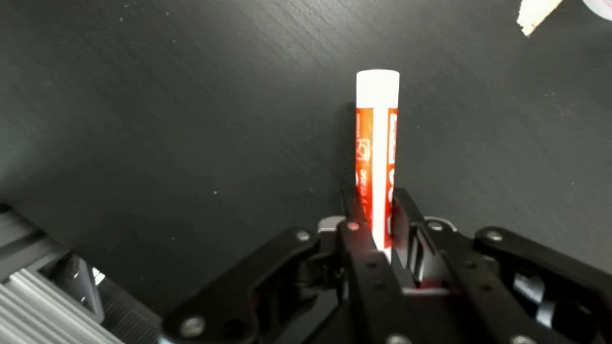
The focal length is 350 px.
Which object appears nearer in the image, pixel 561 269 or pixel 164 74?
pixel 561 269

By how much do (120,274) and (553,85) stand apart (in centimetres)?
28.6

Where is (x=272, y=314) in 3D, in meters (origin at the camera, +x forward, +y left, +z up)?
(0.102, 0.010, -0.041)

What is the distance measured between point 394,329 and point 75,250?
210 mm

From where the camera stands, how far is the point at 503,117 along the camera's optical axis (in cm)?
21.2

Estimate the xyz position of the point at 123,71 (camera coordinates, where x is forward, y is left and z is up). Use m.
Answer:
(0.193, 0.101, 0.055)

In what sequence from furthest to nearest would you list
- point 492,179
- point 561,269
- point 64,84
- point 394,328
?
1. point 492,179
2. point 64,84
3. point 561,269
4. point 394,328

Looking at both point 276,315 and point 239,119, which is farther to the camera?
point 239,119

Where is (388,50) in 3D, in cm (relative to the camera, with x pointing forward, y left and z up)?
(19.9, -4.5, 6.9)

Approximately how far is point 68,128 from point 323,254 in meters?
0.169

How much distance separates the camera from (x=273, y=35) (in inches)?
7.61

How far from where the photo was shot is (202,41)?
19.1 centimetres

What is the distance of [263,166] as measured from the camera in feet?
0.686

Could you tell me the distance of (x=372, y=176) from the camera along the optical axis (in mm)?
148

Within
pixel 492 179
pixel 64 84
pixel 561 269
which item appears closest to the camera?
pixel 561 269

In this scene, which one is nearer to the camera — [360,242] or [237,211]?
[360,242]

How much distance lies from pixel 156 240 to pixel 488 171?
0.209 m

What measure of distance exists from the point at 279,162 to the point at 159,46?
0.299 feet

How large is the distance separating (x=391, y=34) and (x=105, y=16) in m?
0.154

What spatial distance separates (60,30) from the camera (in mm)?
186

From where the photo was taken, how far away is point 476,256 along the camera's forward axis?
0.102 meters

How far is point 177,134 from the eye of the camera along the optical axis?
20.2cm

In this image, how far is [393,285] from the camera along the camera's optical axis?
9.0cm
